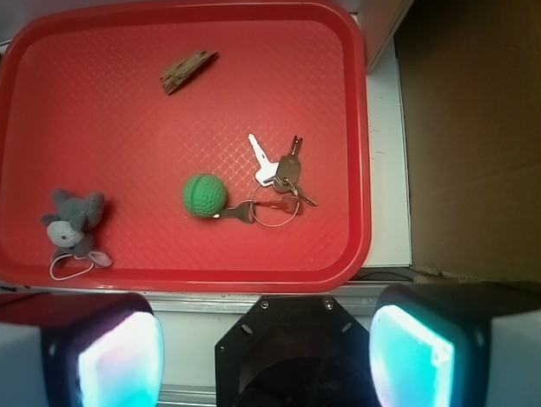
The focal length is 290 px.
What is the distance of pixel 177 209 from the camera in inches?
11.29

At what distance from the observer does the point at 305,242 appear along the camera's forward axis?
0.944 feet

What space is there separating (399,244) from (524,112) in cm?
16.7

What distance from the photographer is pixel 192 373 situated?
0.272 metres

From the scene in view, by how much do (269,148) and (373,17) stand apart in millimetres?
160

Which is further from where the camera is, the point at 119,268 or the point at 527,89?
the point at 119,268

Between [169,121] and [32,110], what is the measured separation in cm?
16.3

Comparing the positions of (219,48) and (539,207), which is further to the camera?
(219,48)

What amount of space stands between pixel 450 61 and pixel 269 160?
176mm

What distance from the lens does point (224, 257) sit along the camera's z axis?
0.283 meters

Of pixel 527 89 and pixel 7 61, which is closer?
pixel 527 89

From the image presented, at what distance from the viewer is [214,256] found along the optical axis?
28.3 centimetres

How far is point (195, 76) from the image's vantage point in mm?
301

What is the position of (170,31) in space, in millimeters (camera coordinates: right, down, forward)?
(-111, -191, 306)

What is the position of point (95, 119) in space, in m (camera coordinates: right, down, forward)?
(-0.189, -0.091, 0.293)

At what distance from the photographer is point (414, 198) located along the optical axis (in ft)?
0.942

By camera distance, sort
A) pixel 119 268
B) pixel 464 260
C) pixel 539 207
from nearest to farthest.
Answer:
1. pixel 539 207
2. pixel 464 260
3. pixel 119 268

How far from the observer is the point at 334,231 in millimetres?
290

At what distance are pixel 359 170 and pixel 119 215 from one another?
24.6 cm

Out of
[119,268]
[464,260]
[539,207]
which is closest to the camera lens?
[539,207]

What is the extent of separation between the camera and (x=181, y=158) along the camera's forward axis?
29.2cm

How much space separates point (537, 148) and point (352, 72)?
19.3 cm

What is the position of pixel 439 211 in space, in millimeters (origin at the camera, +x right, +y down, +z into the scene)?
(145, 7, 246)
